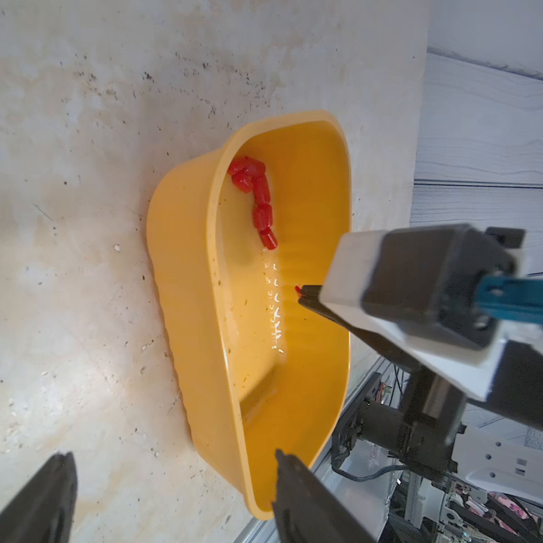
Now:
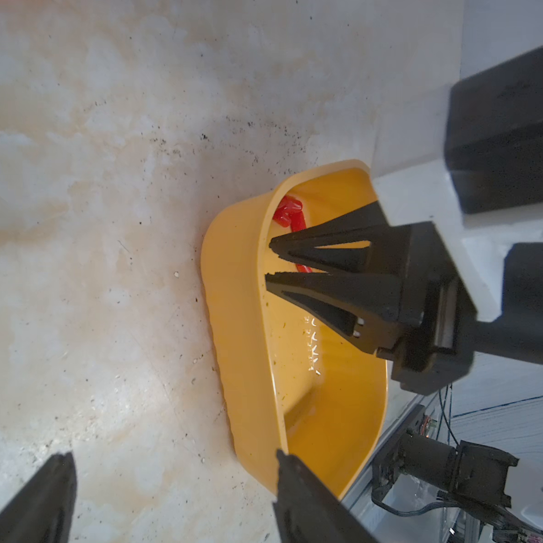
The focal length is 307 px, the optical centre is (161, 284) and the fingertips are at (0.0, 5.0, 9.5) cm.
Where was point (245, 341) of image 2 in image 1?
[197, 326]
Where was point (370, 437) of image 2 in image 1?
[332, 414]
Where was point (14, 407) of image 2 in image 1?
out of view
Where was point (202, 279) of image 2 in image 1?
[149, 253]
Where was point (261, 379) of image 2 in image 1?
[214, 371]
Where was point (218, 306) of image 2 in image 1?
[168, 288]
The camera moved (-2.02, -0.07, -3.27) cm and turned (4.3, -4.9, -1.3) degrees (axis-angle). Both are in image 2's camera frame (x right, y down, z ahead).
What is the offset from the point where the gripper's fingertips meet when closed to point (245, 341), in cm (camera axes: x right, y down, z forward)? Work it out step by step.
Same point in image 1: (197, 326)
Lens distortion: small
Corrected for the turn = (197, 326) rotated by (-4.3, 4.9, 1.3) degrees = (223, 352)
Shift in x = 223 − 245 = -22 px
Pixels from centre = 223 − 161 = 62 px
Depth = (focal length × move right − pixels from centre × move ahead) / shift = (307 × (-2.02) − 62 × (-3.27)) / (-22) = (-620.14 − (-202.74)) / (-22) = -417.4 / (-22) = 19.0 cm
Right of the camera ≈ 5.2 cm
Down from the camera ≈ 3.3 cm
Offset = (right, down, depth) − fingertips = (5.2, 3.3, 19.0) − (0.0, 5.0, 9.5) = (5.2, -1.7, 9.5) cm
Between the fingers? no
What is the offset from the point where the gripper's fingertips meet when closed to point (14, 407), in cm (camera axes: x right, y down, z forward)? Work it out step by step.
Same point in image 1: out of view, so can't triangulate
Depth ≈ 15.8 cm
Right of the camera ≈ -7.5 cm
Down from the camera ≈ 5.9 cm
Offset = (right, down, depth) − fingertips = (-7.5, 5.9, 15.8) − (0.0, 5.0, 9.5) = (-7.5, 0.9, 6.3) cm
Between the fingers? no
